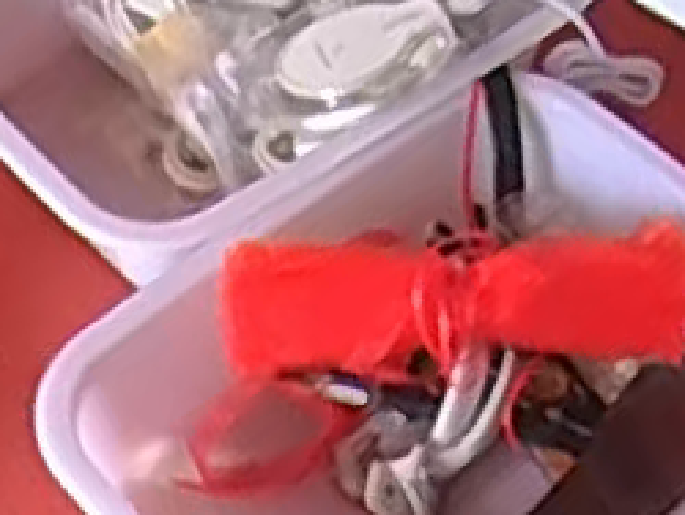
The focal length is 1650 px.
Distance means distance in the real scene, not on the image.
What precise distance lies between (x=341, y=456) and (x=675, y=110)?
26.1 cm

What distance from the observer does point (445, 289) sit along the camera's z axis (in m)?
0.66

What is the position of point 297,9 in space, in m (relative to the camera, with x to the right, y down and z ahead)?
(-0.021, -0.118, 0.794)

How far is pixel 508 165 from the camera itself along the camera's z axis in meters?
0.73

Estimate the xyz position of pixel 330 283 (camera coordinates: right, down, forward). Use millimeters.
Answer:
(-5, 10, 644)

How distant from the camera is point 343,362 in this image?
65.9 centimetres

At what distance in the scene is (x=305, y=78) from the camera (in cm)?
73.8

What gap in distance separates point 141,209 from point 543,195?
187 mm

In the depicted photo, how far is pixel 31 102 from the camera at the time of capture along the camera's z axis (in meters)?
0.77

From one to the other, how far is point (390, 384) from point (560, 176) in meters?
0.14

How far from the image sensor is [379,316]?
65.0 cm

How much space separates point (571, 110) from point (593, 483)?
0.16 metres

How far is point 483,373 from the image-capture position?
0.68m

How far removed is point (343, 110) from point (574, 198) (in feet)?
0.36

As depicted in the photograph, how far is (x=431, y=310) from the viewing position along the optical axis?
64.8 cm

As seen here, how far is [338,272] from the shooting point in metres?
0.64

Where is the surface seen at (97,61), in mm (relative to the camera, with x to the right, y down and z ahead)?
(-116, -93, 793)
